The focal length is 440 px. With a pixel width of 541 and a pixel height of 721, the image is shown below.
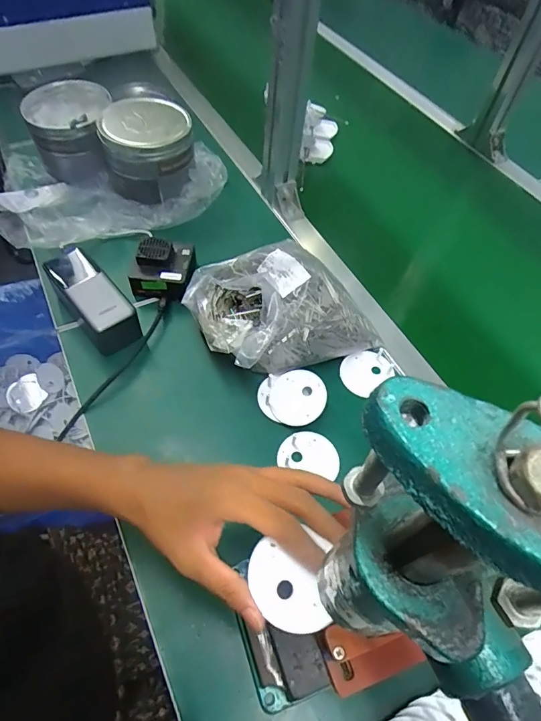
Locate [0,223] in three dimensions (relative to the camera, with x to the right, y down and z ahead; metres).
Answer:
(-0.381, -0.193, 0.617)

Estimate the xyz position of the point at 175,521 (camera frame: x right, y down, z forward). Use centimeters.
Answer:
(-6.4, 10.7, 29.2)

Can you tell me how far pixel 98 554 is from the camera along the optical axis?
1.771ft

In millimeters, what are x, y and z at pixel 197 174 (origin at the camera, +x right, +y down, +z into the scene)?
(-106, -272, 639)

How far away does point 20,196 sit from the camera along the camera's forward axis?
2.064 feet

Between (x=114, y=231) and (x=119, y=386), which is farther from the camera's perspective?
(x=114, y=231)

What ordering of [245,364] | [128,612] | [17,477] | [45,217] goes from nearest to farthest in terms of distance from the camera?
1. [17,477]
2. [245,364]
3. [128,612]
4. [45,217]

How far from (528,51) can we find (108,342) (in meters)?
0.760

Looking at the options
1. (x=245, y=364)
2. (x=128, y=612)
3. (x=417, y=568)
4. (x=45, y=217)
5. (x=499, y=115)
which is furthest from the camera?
(x=499, y=115)

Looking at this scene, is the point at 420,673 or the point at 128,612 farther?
the point at 128,612

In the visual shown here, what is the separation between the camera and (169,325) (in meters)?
0.538

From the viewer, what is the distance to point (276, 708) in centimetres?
33.8

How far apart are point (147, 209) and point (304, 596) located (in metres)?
0.528

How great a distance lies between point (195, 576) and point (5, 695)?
29.3 cm

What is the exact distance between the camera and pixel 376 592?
0.492ft

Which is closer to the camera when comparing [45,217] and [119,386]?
[119,386]

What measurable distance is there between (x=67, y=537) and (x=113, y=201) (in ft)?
1.450

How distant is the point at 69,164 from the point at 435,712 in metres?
0.760

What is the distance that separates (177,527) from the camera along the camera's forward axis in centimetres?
29.2

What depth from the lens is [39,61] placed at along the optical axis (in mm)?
825

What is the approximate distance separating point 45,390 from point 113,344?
0.496m

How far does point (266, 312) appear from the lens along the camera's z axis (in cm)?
47.2

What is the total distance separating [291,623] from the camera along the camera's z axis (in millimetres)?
273
